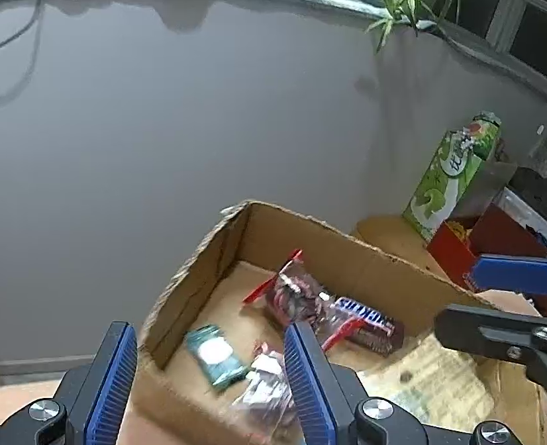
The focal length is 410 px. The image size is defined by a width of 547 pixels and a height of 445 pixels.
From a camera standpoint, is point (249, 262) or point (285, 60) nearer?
point (249, 262)

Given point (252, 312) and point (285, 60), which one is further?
point (285, 60)

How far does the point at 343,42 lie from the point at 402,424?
609mm

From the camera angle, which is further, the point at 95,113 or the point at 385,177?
the point at 385,177

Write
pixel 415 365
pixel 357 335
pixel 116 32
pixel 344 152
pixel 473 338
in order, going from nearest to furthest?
pixel 473 338 < pixel 415 365 < pixel 357 335 < pixel 116 32 < pixel 344 152

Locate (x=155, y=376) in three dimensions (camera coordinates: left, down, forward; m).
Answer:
(0.053, 0.071, 0.173)

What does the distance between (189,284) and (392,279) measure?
0.157 m

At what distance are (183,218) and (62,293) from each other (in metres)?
0.272

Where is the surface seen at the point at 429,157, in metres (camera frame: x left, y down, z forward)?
(-0.358, -0.146, 0.873)

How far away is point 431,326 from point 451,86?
2.032 feet

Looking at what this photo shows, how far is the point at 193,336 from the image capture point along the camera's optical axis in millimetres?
255

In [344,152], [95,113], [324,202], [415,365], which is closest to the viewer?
[415,365]

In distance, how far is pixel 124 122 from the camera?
520 millimetres

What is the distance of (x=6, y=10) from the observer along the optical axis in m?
0.349

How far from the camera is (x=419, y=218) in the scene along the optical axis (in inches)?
36.59

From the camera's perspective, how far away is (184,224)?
689 mm

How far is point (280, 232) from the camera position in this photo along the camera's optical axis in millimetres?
311

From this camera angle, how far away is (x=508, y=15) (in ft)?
5.402

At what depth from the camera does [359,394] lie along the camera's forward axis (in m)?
0.086

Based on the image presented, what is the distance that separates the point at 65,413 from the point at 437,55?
2.589ft

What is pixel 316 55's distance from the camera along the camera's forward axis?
0.581 metres

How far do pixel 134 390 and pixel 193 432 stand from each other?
1.55 inches

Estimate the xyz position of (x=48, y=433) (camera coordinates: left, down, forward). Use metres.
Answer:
(0.044, 0.043, 0.065)
